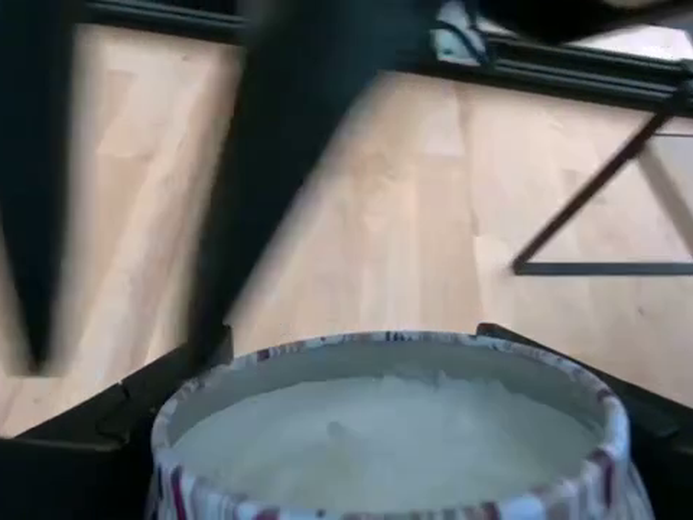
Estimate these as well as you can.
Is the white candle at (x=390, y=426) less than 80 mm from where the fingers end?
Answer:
Yes.
